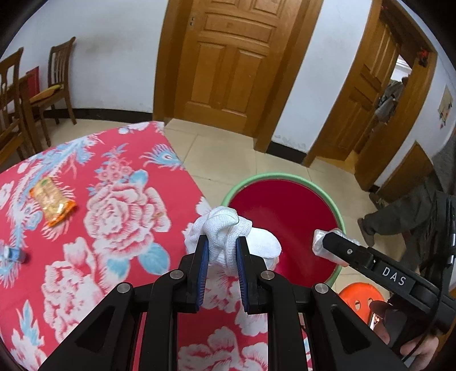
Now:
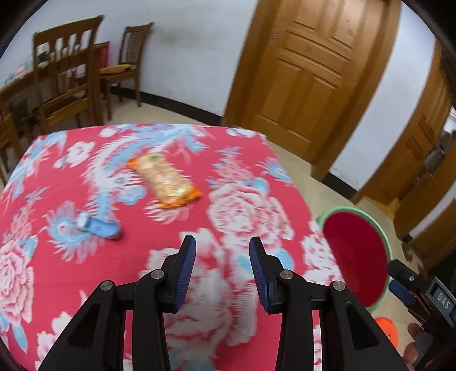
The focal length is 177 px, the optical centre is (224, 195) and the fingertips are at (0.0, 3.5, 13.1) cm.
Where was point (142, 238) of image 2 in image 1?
[41, 257]
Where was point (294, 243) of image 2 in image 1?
[171, 234]
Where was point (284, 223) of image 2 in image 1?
[159, 213]
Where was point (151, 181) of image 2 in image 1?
[40, 205]
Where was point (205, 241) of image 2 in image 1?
[79, 250]
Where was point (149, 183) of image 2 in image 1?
[42, 207]
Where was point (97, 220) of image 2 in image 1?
[14, 249]
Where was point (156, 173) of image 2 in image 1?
[43, 197]
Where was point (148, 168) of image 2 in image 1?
[39, 193]
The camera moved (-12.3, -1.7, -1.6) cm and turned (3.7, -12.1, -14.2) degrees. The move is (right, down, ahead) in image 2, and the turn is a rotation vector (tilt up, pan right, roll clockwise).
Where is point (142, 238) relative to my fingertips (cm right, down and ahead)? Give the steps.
Match in image 1: (41, 257)
Lens distortion: too large to triangulate
Depth ≈ 17.3 cm
Right of the camera ≈ -8.8 cm
Down from the camera ≈ 4.7 cm
From the fingertips = (right, down, depth) - fingertips = (-8.8, 4.7, 17.3) - (0.0, 3.5, 13.1) = (-8.8, 1.2, 4.2) cm
Between the fingers? no
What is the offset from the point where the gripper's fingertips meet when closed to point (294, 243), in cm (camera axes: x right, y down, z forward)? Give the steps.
Match in image 1: (171, 234)
Lens distortion: too large to triangulate
Depth ≈ 21.5 cm
Right of the camera ≈ 9.4 cm
Down from the camera ≈ 6.4 cm
From the fingertips = (right, down, depth) - fingertips = (9.4, 6.4, 21.5) - (0.0, 3.5, 13.1) = (9.4, 2.9, 8.4) cm
Between the fingers? no
